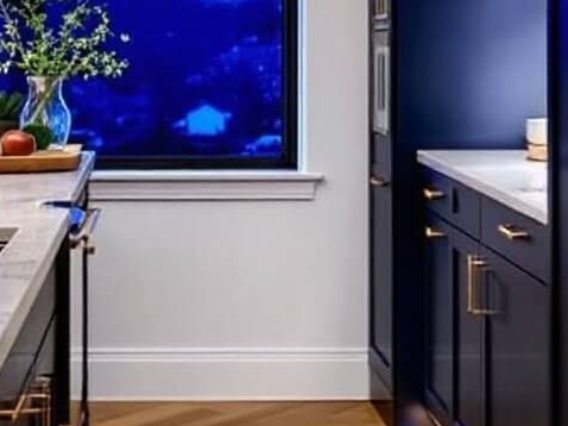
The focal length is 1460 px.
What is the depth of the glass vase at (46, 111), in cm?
455.9
